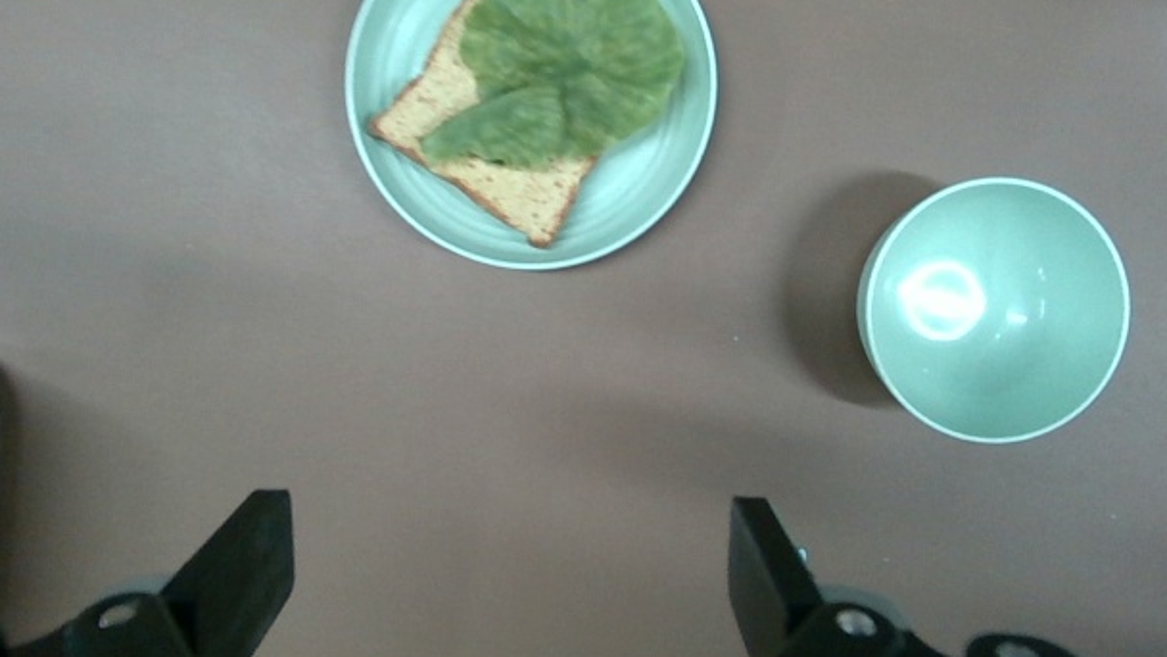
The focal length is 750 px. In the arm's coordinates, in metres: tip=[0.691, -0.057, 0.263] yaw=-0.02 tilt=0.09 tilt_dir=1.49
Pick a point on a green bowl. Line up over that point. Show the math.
Green bowl: at (995, 291)
Where the gripper would land: (539, 364)
Error right in the picture ~ 0.254 m
Error up in the picture ~ 0.038 m
Picture right, in the arm's axes = (cos(yaw), sin(yaw)) = (cos(-0.02), sin(-0.02)) = (1.000, -0.020)
Picture up, in the arm's axes = (-sin(yaw), cos(yaw)) = (0.020, 1.000)
Move = error right * picture right + error up * picture up = 0.254 * (1.000, -0.020) + 0.038 * (0.020, 1.000) = (0.255, 0.033) m
New position = tip + move = (0.691, -0.057) + (0.255, 0.033) = (0.946, -0.024) m
Length of the move = sqrt(0.255**2 + 0.033**2) = 0.257 m
Lined up before moving (within 0.02 m)? 0.257 >= 0.02, so no
